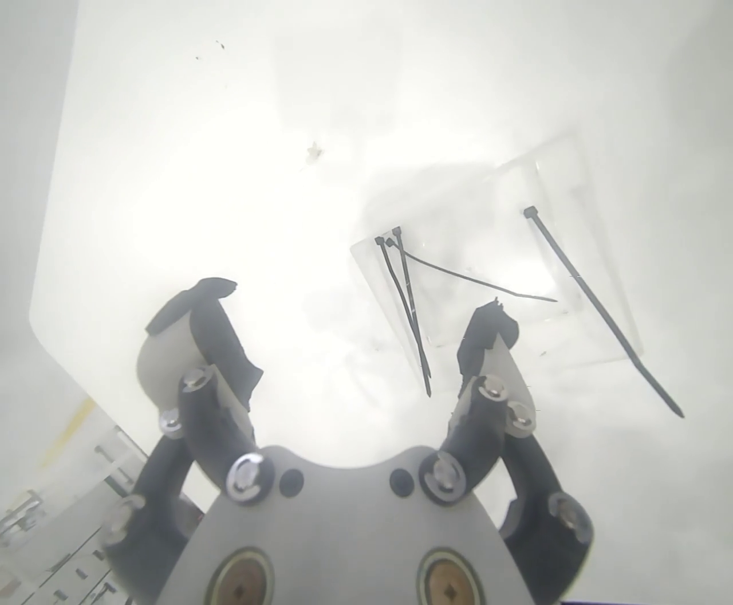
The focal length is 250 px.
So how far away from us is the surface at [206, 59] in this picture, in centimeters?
About 16.1 centimeters.
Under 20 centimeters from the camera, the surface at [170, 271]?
Nope.
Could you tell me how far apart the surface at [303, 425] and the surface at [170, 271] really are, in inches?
About 7.7 inches.
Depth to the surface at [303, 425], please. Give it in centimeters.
About 25.5 centimeters.
